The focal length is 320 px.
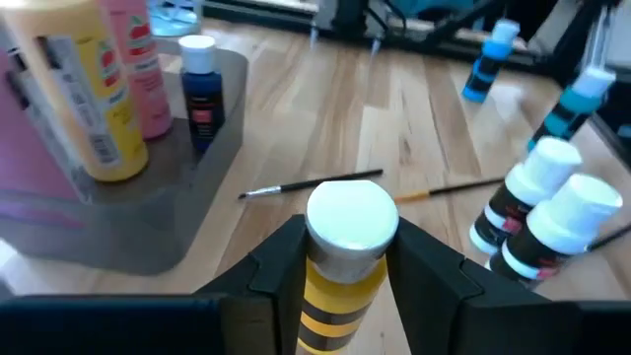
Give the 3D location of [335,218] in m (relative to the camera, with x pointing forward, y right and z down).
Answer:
(0.094, 0.005, 0.011)

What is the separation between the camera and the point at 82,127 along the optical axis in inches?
8.96

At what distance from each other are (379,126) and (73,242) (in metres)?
0.308

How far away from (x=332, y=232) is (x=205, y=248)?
17.5cm

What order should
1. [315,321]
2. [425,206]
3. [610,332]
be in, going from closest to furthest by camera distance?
[610,332] < [315,321] < [425,206]

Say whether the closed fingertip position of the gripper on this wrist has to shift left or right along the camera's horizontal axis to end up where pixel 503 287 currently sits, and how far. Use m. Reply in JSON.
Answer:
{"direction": "right", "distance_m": 0.025}

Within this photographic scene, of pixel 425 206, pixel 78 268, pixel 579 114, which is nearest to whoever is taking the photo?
pixel 78 268

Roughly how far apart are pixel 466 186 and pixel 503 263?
0.350 feet

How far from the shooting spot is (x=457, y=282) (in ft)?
0.205

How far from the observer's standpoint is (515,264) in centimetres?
21.5

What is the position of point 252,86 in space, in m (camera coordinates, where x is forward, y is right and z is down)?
(0.417, -0.084, -0.123)

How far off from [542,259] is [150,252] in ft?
0.814

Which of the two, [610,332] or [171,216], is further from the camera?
[171,216]

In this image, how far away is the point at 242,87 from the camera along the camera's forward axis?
286 mm

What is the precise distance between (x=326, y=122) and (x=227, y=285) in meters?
0.326

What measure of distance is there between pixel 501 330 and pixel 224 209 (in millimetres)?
243

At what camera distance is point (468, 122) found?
411 mm

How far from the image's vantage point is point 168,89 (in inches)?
12.69

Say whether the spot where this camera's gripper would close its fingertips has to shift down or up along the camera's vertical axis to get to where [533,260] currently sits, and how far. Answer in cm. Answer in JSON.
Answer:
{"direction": "down", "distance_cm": 3.3}

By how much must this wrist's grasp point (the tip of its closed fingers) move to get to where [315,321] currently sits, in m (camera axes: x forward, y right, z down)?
(0.014, -0.011, 0.036)

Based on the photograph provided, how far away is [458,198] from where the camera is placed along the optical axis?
30.6cm

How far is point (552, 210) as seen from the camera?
0.189 meters

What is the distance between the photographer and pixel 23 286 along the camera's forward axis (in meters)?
0.203

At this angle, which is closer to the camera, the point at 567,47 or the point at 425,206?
the point at 425,206

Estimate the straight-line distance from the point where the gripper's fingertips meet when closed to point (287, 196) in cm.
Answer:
17.9

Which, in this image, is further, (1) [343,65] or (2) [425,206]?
(1) [343,65]

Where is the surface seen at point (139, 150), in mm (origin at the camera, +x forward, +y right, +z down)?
(269, -151, -25)
